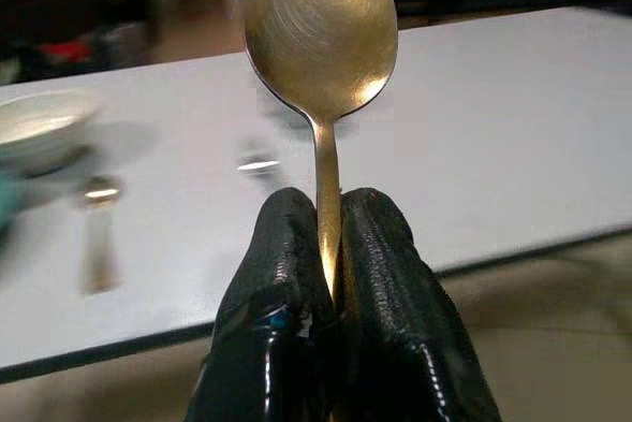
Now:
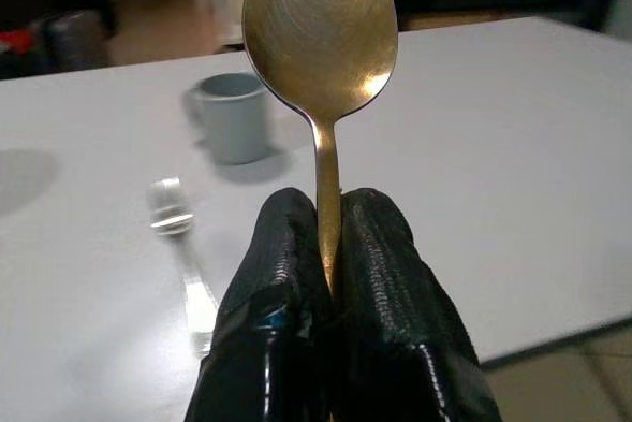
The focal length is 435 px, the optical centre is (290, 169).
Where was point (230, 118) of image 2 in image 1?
hidden
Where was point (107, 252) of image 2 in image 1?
[214, 189]
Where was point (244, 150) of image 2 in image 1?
hidden
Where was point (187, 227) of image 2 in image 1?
[275, 170]
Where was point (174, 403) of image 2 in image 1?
hidden
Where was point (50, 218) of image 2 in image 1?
[160, 168]
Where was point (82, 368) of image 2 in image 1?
[214, 261]
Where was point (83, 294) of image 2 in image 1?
[201, 216]
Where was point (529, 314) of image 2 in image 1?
[574, 223]
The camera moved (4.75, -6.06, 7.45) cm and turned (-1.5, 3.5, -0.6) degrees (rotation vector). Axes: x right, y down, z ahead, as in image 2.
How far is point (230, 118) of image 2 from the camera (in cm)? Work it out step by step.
Same point in image 1: hidden, so can't triangulate
Depth ≈ 43.1 cm
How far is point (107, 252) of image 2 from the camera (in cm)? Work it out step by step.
Same point in image 1: (214, 189)
Lens distortion: small
Without the rotation = (214, 189) rotated by (1.5, -3.5, 0.6) degrees = (186, 177)
Shift in x = 186 − 107 = 79 px
Pixels from centre = 186 − 290 = -104 px
Depth = (focal length × move right − pixels from centre × move ahead) / shift = (435 × 4.75 − (-104) × 7.45) / 79 = (2066.25 − (-774.8)) / 79 = 2841.05 / 79 = 36.0 cm
